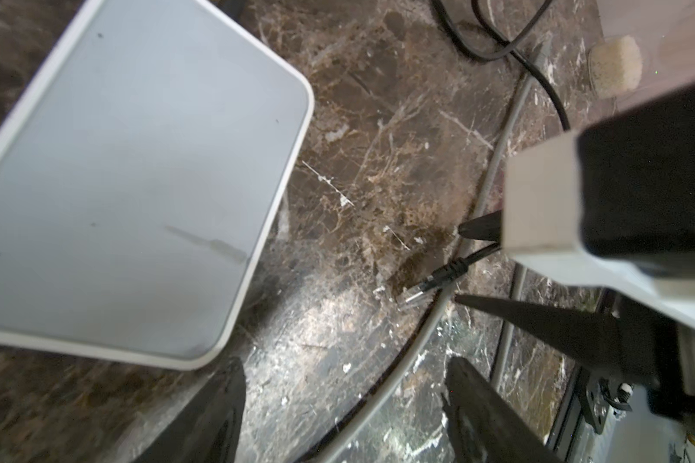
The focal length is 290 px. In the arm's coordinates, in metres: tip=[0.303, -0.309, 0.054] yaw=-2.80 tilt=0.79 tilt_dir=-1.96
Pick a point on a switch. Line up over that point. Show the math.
Switch: pixel (114, 164)
Spot straight below the gripper: (288, 338)
Gap right in the picture ≈ -0.062 m
Gap up in the picture ≈ 0.060 m
Picture right, in the arm's axes = (cos(yaw), sin(yaw)) = (cos(-2.80), sin(-2.80)) = (-0.942, -0.335)
Picture up, in the arm's axes = (-sin(yaw), cos(yaw)) = (0.335, -0.942)
Move = gap right × picture right + gap up × picture up = -0.062 × (-0.942, -0.335) + 0.060 × (0.335, -0.942) = (0.079, -0.036) m
Goal = tip + move = (0.303, -0.309) + (0.079, -0.036) = (0.382, -0.345) m
Length of the move = √(0.079² + (-0.036)²) = 0.087 m
Lined up before moving (within 0.02 m)? 0.087 ≥ 0.02, so no
